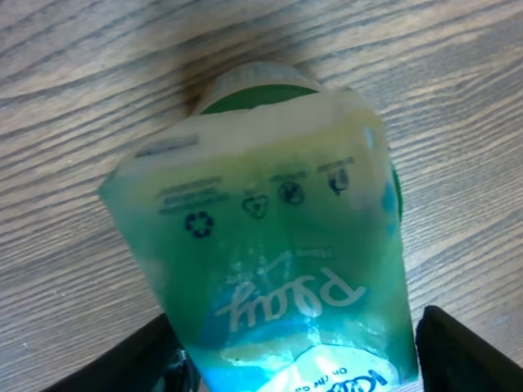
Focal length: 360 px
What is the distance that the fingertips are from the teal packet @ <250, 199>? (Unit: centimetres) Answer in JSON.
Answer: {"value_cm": 4.7}
